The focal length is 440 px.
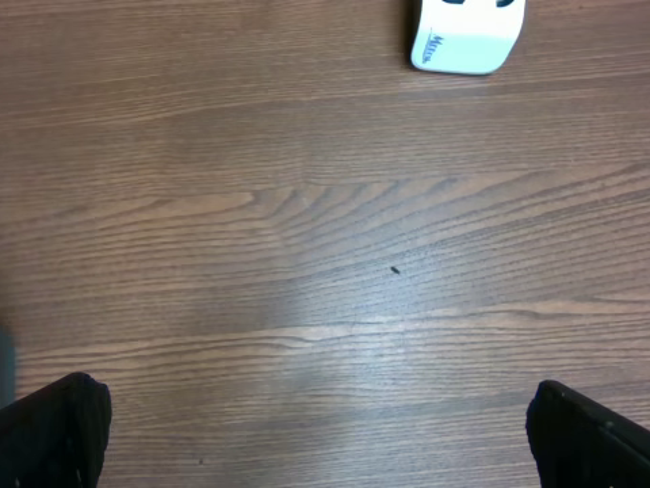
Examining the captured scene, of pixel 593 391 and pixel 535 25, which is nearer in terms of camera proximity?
pixel 593 391

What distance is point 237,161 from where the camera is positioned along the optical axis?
1.318 feet

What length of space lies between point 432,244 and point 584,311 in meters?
0.142

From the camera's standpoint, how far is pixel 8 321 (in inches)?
14.04

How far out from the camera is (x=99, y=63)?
0.420m

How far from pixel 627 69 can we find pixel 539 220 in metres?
0.195

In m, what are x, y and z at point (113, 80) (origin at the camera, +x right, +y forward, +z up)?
(-0.204, 0.416, 0.157)

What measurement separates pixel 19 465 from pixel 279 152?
0.357 m

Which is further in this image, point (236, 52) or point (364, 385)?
point (236, 52)

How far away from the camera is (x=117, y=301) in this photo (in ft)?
1.199

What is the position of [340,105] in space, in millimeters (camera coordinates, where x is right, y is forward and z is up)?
(15, 421, 133)

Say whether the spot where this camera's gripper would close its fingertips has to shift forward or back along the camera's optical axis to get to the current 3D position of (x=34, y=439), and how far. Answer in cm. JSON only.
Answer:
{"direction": "back", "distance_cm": 2.2}

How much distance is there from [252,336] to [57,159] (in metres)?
0.242

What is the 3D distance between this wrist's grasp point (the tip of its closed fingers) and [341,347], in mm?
276

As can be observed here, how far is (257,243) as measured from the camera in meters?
0.384

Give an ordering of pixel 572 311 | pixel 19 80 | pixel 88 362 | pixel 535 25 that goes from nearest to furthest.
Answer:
pixel 88 362
pixel 572 311
pixel 19 80
pixel 535 25

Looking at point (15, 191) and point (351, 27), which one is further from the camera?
point (351, 27)

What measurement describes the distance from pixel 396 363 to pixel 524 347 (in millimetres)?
111

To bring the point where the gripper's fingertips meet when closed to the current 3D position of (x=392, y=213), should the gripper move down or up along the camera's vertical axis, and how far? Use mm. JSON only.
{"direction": "up", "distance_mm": 61}

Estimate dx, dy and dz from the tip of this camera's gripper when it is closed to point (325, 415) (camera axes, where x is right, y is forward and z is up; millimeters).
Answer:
(4, 257, -103)

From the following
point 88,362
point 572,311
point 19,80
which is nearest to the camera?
point 88,362

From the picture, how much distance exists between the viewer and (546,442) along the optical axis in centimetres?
9.0

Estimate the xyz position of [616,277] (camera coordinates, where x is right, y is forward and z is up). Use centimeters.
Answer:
(25.9, 39.3, -2.9)

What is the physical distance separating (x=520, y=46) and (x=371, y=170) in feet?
0.683

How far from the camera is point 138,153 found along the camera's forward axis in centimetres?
39.9

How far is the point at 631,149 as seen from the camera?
16.74 inches

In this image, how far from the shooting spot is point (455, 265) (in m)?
0.388
